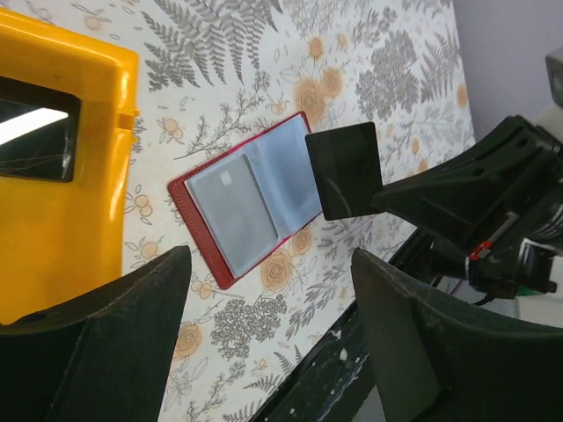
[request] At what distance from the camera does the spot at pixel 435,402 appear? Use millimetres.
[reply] Estimated at 75 millimetres.
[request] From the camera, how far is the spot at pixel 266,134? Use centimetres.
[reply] Estimated at 30.8 centimetres.
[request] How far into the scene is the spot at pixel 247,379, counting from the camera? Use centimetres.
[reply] About 32.2 centimetres from the camera.
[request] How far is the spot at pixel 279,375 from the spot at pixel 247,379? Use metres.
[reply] Roughly 0.041 metres.
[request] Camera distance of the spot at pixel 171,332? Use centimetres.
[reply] Roughly 12.3 centimetres.
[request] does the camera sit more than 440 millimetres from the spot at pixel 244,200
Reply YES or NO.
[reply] NO
